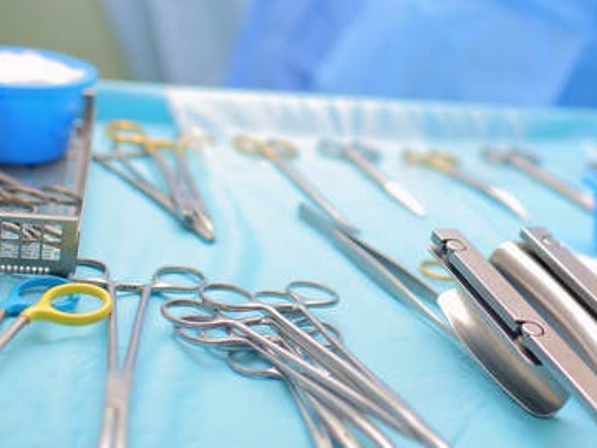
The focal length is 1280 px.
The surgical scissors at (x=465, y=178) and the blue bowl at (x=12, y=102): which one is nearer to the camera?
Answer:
The blue bowl
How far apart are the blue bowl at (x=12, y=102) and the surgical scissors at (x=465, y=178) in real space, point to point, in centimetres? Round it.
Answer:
Around 37 centimeters
